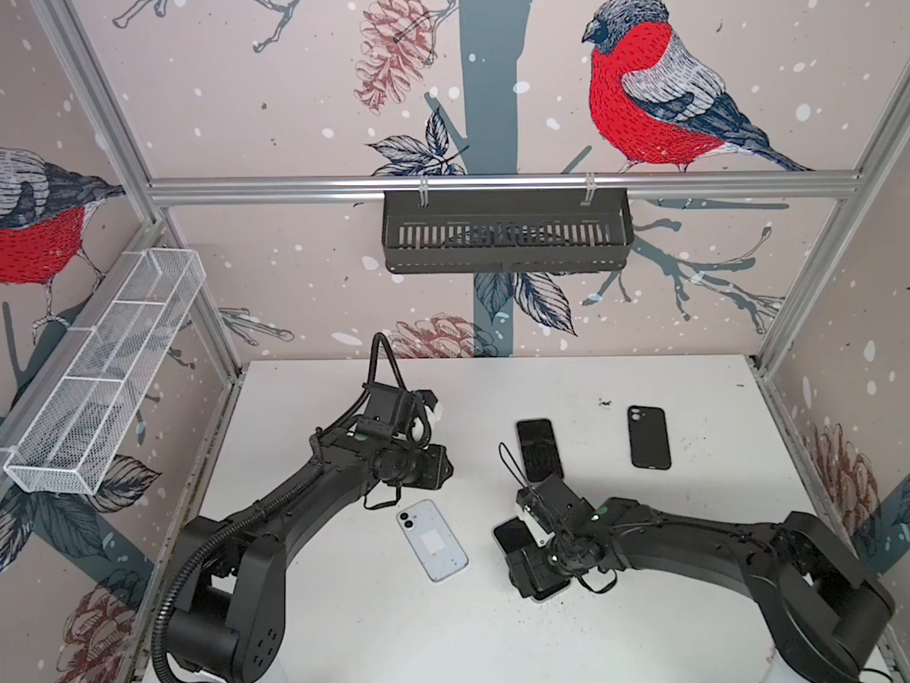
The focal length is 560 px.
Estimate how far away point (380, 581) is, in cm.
92.5
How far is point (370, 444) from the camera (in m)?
0.676
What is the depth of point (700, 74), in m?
0.842
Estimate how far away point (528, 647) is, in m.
0.854
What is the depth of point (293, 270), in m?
1.091
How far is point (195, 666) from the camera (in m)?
0.484
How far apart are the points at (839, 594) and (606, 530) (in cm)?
23.2
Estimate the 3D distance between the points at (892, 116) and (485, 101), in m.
0.620
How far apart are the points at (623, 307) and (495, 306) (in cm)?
26.8
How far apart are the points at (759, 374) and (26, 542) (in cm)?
135.5
